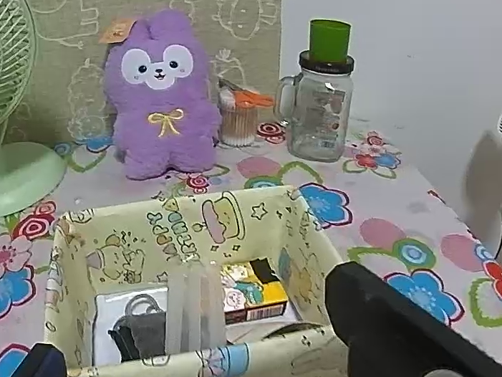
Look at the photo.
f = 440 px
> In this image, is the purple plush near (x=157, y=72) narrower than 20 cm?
Yes.
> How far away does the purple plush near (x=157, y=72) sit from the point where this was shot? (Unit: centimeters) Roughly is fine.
About 52 cm.
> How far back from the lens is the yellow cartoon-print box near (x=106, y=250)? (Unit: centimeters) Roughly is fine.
About 35 cm.
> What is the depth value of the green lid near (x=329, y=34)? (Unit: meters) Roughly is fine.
About 0.49 m.
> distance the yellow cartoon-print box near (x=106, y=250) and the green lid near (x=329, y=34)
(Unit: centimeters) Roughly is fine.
About 37 cm.
